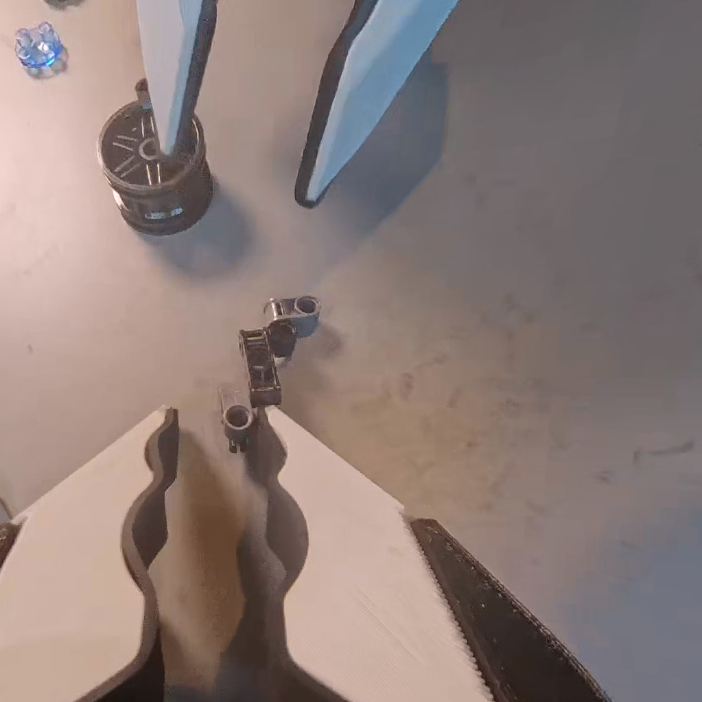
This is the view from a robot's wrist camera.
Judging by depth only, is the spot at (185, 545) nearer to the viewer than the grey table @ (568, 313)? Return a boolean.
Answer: true
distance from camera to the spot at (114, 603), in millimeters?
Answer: Looks like 68mm.
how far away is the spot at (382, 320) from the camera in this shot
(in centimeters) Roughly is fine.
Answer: Approximately 17cm.
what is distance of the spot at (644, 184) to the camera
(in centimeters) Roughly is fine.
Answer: Close to 20cm.
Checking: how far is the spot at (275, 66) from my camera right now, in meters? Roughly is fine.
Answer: Roughly 0.20m from the viewpoint.
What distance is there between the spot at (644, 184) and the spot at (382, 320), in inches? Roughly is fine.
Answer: ~3in
